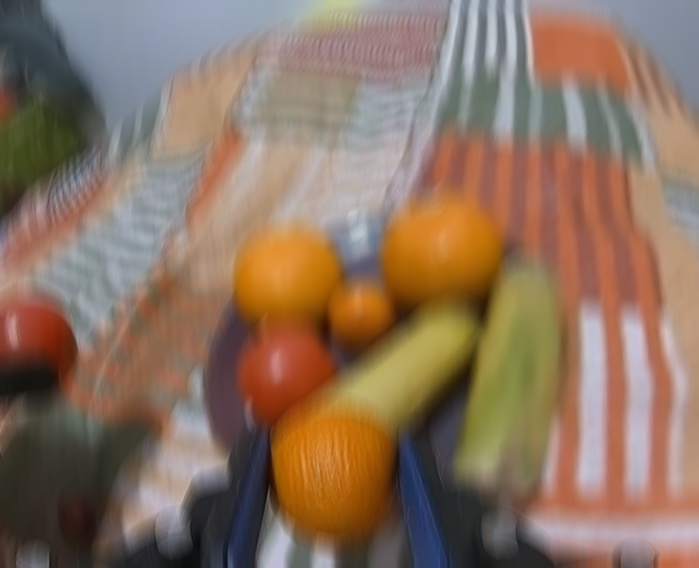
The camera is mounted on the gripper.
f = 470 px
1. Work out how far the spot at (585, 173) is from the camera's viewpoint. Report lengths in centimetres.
About 33 cm.
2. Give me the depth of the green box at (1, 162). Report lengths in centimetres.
About 112 cm.
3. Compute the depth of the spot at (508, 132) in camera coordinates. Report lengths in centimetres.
About 37 cm.
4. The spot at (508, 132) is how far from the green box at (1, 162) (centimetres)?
About 142 cm.
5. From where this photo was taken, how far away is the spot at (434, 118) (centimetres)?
About 40 cm.
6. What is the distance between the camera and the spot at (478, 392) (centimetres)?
About 17 cm.
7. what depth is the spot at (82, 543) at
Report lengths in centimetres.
About 19 cm.
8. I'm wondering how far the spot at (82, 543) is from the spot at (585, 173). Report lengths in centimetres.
About 42 cm.
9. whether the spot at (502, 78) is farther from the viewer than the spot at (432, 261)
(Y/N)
Y.
